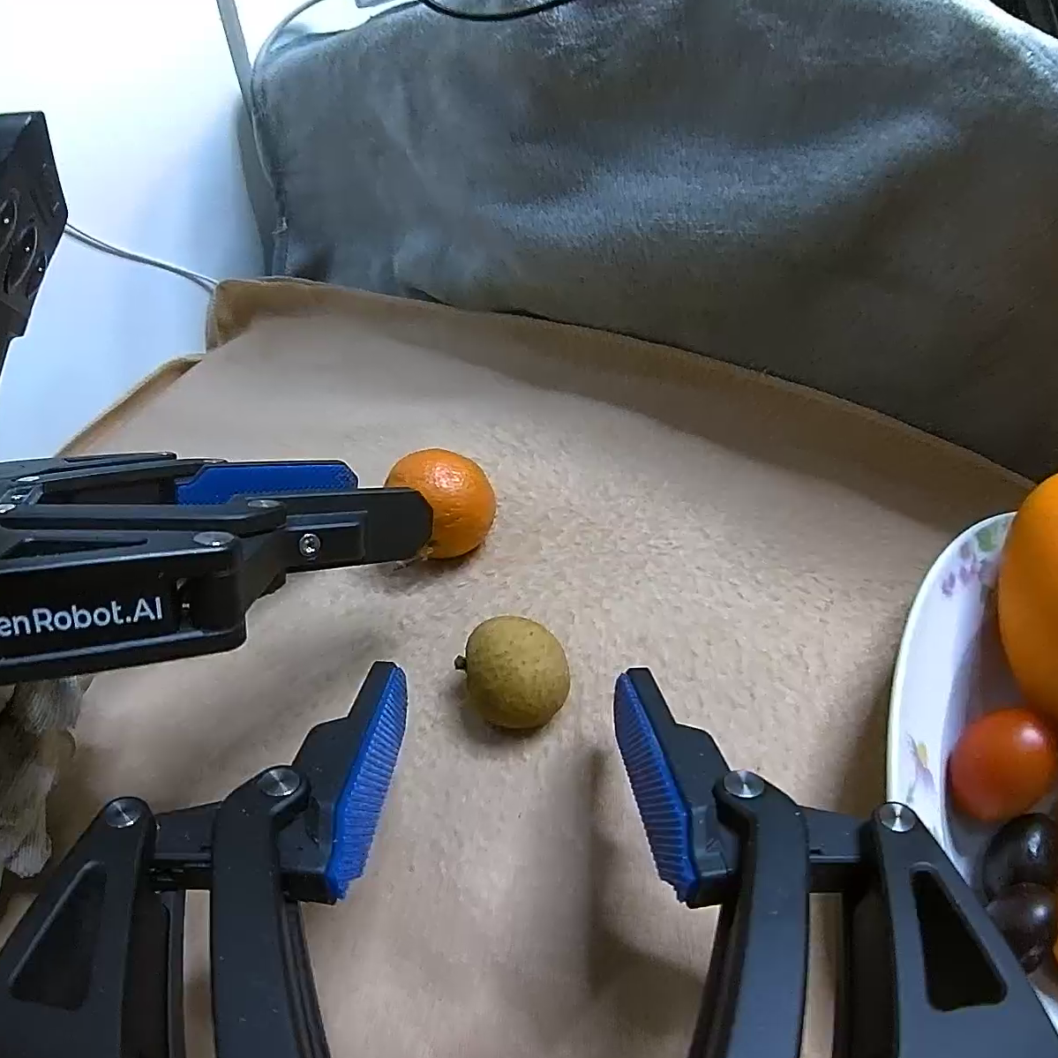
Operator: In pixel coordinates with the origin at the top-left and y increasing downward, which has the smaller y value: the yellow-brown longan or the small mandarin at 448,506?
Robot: The small mandarin.
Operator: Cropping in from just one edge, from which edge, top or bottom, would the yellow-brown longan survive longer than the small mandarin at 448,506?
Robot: Top.
